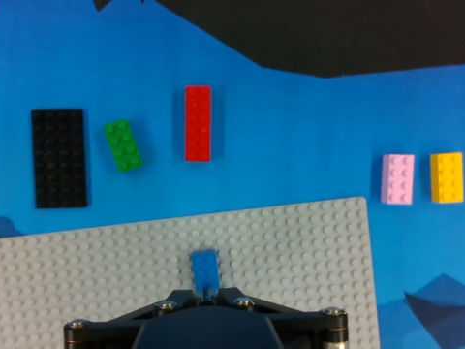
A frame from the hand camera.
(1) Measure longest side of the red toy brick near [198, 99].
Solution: 48 millimetres
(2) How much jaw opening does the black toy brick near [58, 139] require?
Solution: 32 millimetres
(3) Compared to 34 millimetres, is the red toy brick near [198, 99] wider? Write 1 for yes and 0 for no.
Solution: 0
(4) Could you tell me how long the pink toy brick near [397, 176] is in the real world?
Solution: 32 millimetres
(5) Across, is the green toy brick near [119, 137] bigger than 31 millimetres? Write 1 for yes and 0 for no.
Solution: 0
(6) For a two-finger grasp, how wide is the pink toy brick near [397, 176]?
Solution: 19 millimetres
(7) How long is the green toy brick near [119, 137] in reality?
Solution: 32 millimetres
